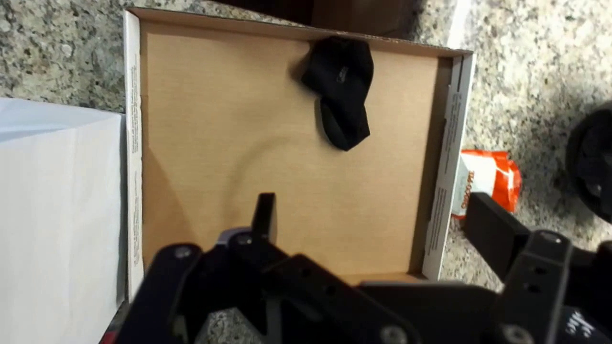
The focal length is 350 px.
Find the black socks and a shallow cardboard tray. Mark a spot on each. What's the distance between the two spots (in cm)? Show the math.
Black socks: at (342, 91), depth ≈ 42.3 cm
Shallow cardboard tray: at (215, 119), depth ≈ 41.4 cm
Offset across the image ≈ 15.4 cm
Depth offset = 42.3 - 41.4 = 0.9 cm
Distance = sqrt(offset across the image^2 + depth offset^2) = sqrt(15.4^2 + 0.9^2) = 15.4 cm
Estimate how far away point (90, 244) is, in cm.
32.1
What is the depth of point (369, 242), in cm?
49.8
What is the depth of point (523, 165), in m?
0.546
